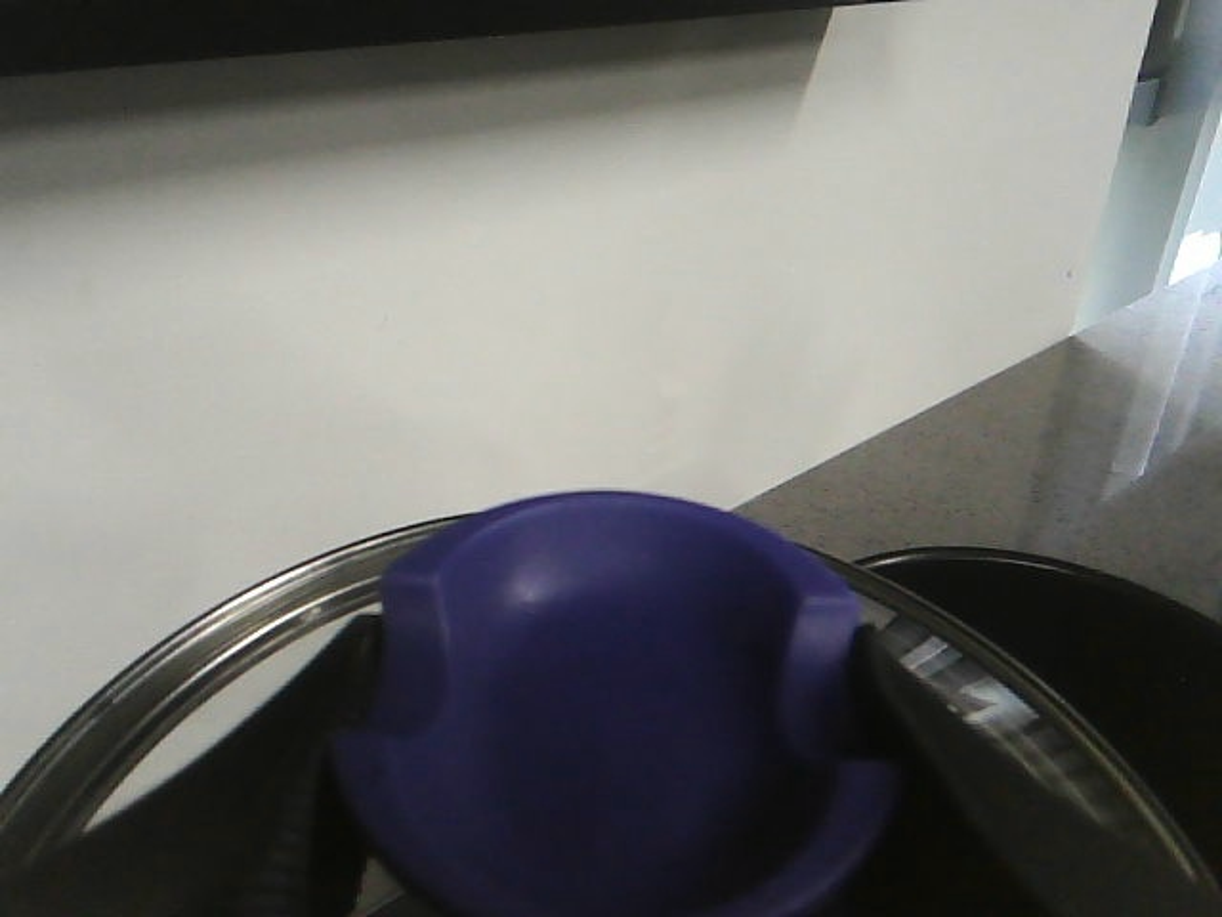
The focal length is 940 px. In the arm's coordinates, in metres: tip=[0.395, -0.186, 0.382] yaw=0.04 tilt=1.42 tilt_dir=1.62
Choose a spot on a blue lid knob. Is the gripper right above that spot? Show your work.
Blue lid knob: at (611, 698)
Going straight down, the gripper lands at: (609, 688)
Offset right in the image ≈ 0.001 m
Offset up in the image ≈ -0.007 m
Image right, in the arm's axes = (cos(yaw), sin(yaw)) = (cos(0.04), sin(0.04)) = (0.999, 0.040)
Image up, in the arm's axes = (-sin(yaw), cos(yaw)) = (-0.040, 0.999)
Move = offset right × image right + offset up × image up = 0.001 × (0.999, 0.040) + (-0.007) × (-0.040, 0.999) = (0.001, -0.007) m
Target = tip + move = (0.395, -0.186) + (0.001, -0.007) = (0.396, -0.193) m
Length of the move = √(0.001² + (-0.007)²) = 0.007 m
Lined up (within 0.02 m)? 0.007 < 0.02, so yes
